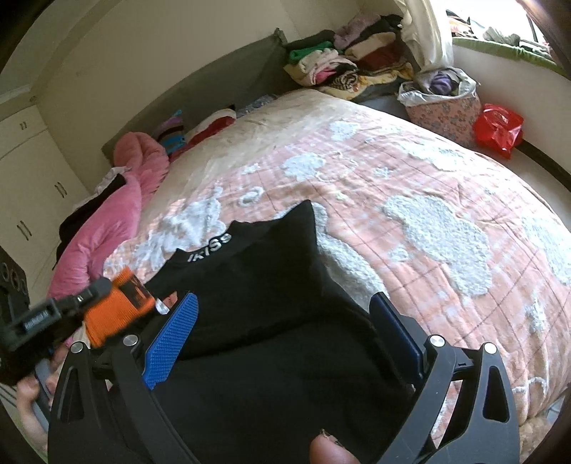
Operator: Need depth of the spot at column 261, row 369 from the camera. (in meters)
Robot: 0.185 m
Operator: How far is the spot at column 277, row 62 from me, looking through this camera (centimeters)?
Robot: 146.3 cm
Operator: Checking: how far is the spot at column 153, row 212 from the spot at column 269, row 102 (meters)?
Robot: 1.217 m
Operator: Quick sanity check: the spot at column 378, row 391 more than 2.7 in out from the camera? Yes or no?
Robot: yes
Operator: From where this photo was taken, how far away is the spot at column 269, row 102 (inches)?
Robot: 57.4 in
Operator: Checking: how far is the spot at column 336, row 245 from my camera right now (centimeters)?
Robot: 26.2 cm
